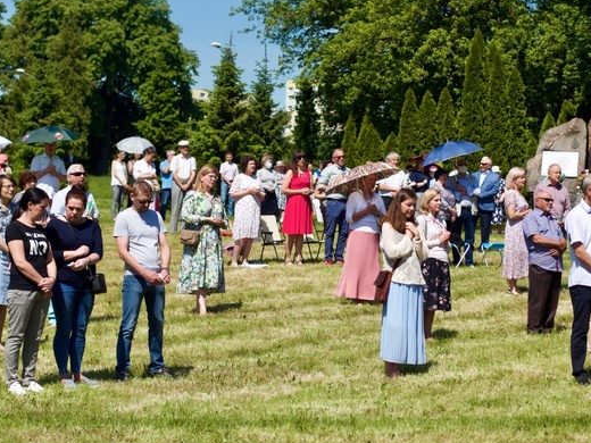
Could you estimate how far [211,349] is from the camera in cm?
1284

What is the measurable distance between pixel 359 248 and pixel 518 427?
6.07 metres

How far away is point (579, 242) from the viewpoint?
10.5 metres

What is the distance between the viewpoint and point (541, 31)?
42537 mm

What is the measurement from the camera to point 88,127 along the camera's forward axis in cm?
7124

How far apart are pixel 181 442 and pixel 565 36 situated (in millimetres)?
34051

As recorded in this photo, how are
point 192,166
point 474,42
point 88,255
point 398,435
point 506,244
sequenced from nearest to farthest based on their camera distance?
point 398,435
point 88,255
point 506,244
point 192,166
point 474,42

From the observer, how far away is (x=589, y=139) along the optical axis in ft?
117

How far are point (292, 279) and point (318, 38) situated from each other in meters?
38.3

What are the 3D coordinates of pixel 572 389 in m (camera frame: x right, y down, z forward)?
(2.63, 1.59, 10.49)

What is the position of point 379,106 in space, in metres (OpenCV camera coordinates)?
(3.84, -5.30, 50.84)

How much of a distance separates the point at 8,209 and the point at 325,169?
9.14 m

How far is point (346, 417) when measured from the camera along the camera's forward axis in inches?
372

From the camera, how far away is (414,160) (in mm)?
20858

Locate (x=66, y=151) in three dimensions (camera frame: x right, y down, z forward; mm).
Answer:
(-12058, -3684, 58783)

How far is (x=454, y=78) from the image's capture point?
45.9m

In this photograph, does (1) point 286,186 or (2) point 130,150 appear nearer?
(1) point 286,186

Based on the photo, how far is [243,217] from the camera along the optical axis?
19252 millimetres

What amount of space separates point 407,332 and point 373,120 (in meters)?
40.7

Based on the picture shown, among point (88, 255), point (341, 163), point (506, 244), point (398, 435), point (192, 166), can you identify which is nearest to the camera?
point (398, 435)

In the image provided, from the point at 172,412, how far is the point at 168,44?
6565 cm

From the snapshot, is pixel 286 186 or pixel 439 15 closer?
pixel 286 186

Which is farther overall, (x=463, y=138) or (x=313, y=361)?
(x=463, y=138)
